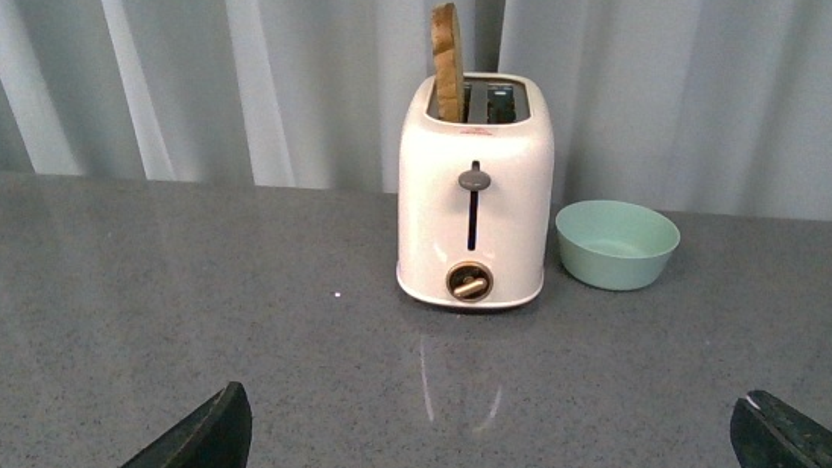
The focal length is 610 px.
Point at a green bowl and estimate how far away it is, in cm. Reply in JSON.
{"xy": [639, 240], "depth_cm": 63.6}
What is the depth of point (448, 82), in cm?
51.4
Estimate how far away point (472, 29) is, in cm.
66.4
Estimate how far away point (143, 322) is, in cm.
53.2
